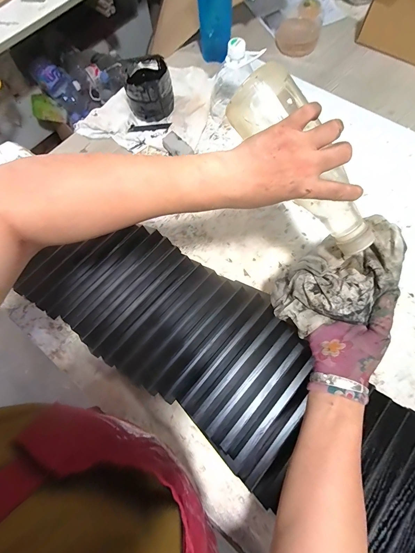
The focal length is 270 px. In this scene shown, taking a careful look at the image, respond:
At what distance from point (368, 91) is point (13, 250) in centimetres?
81.7

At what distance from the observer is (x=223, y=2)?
60.7cm

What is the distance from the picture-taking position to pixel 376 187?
0.571m

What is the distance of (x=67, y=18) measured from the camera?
1003 millimetres

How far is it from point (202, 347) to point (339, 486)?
21.8cm

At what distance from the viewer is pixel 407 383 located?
440 millimetres

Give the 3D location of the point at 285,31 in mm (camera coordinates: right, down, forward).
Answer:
(206, -647, 723)

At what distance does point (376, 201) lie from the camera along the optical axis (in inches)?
22.00

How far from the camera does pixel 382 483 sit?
0.340 metres

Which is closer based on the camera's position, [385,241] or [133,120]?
[385,241]

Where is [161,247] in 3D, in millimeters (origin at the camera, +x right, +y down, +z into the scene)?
(-78, -48, 460)

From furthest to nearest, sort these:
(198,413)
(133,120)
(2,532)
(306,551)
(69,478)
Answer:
(133,120) → (198,413) → (306,551) → (69,478) → (2,532)

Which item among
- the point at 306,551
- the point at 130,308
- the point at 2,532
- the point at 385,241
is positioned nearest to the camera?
the point at 2,532

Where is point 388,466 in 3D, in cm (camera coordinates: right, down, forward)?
(22.8, 23.9, 34.5)

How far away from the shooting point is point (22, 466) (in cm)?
18.3

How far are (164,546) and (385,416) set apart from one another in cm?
32.0

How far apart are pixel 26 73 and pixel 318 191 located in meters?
1.504

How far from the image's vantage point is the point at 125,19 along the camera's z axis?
4.634 feet

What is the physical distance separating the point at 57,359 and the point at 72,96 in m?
1.274

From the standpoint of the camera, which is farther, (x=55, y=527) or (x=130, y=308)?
(x=130, y=308)

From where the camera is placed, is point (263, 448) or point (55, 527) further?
point (263, 448)

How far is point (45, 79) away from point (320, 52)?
1116 millimetres

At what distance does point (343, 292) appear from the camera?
0.326 m
